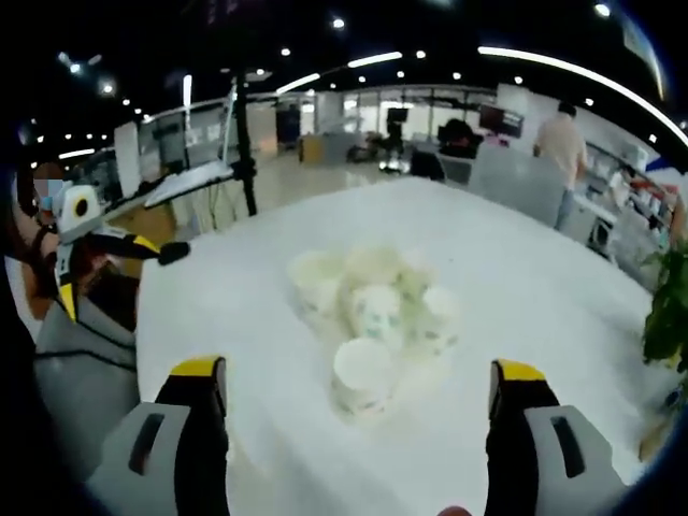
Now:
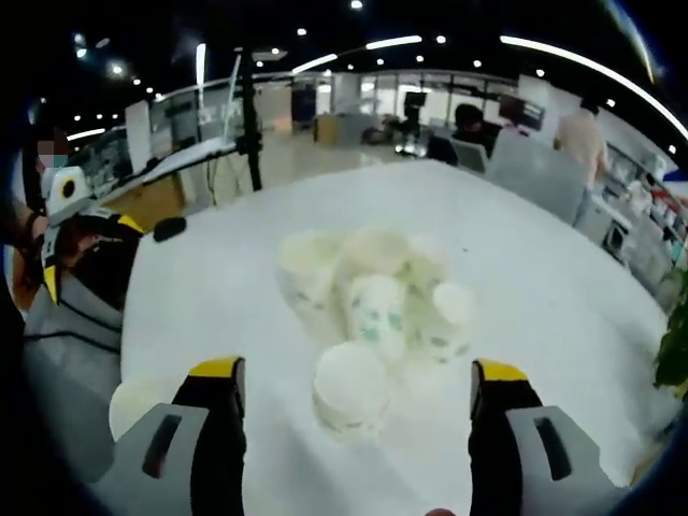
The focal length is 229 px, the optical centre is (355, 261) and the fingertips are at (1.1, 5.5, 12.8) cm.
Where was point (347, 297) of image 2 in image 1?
[351, 305]
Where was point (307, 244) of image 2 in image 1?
[315, 263]
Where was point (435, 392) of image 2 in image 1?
[432, 381]
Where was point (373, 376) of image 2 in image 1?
[383, 361]
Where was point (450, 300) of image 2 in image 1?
[439, 301]
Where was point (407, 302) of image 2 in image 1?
[403, 307]
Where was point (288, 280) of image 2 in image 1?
[296, 293]
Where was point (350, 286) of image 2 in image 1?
[352, 297]
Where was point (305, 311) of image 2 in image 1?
[314, 320]
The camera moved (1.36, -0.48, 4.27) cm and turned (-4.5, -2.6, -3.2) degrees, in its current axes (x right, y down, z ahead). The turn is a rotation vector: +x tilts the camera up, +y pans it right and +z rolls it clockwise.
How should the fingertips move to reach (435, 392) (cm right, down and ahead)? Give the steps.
Same point in image 1: (432, 381)
Lens distortion: too large to triangulate
Depth by eye ≈ 19.5 cm
Right of the camera ≈ 8.1 cm
Down from the camera ≈ 13.4 cm
From the fingertips = (right, down, depth) - fingertips = (8.1, 13.4, 19.5) - (1.1, 5.5, 12.8) = (7.0, 7.9, 6.7) cm
Between the fingers? no
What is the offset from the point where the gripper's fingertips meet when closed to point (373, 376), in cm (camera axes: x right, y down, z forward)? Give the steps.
Same point in image 1: (383, 361)
Lens distortion: small
Without the rotation = (383, 361) rotated by (4.5, 2.6, 3.2) degrees = (388, 342)
Disparity in y = 342 - 376 = -34 px
Pixels from centre = 342 - 261 = 81 px
Depth = (focal length * move down - pixels from centre * move ahead) / disparity = (229 * (-0.48) - 81 * 4.27) / (-34) = (-109.92 - 345.87) / (-34) = -455.79 / (-34) = 13.4 cm
Right of the camera ≈ 1.1 cm
Down from the camera ≈ 7.4 cm
From the fingertips = (right, down, depth) - fingertips = (1.1, 7.4, 13.4) - (1.1, 5.5, 12.8) = (0.0, 1.9, 0.6) cm
Between the fingers? no
